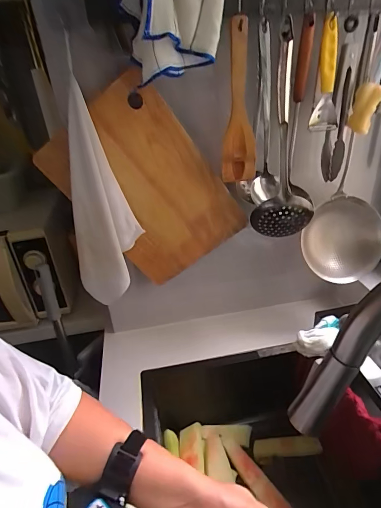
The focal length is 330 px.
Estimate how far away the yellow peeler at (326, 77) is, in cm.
52.7
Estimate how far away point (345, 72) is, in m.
0.552
